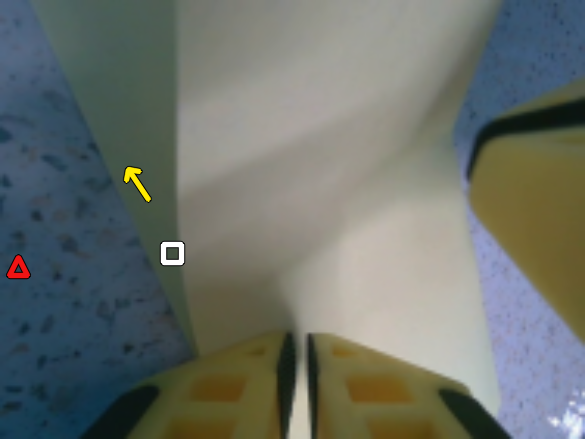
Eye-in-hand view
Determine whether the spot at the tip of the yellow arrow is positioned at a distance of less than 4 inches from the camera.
yes
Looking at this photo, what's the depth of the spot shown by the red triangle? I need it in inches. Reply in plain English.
Measured from the camera, the spot shown by the red triangle is 2.4 inches away.
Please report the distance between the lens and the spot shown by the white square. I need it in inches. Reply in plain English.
The spot shown by the white square sits 2.9 inches from the camera.
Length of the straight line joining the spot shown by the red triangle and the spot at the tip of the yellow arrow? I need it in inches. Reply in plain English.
The estimated distance from the spot at the tip of the yellow arrow to the spot shown by the red triangle is 1.0 inches.
